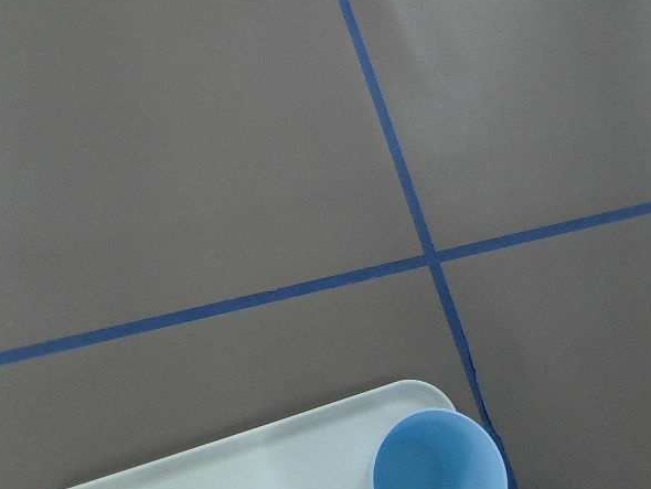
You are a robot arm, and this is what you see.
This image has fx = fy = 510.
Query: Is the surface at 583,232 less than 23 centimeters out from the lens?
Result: no
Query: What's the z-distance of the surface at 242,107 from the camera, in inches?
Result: 18.5 inches
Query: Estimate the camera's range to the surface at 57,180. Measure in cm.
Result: 43.6 centimeters
